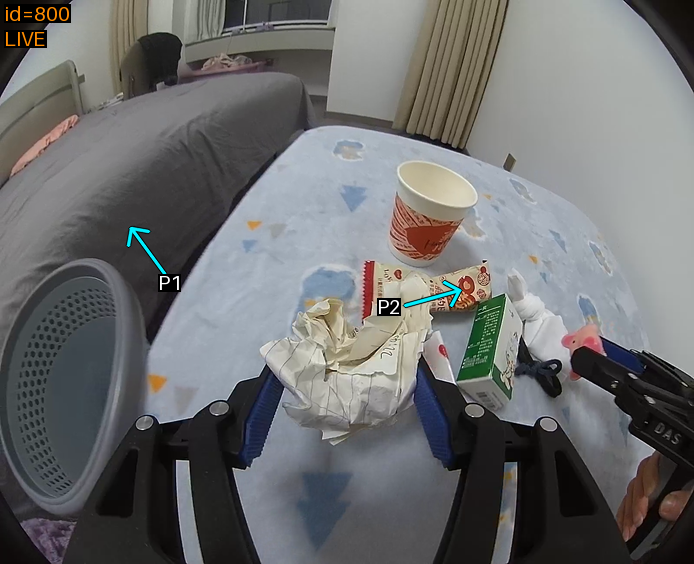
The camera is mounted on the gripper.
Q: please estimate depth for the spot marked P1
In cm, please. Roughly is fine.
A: 34 cm
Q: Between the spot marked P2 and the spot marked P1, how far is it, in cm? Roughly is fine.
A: 50 cm
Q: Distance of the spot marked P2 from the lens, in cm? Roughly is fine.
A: 21 cm
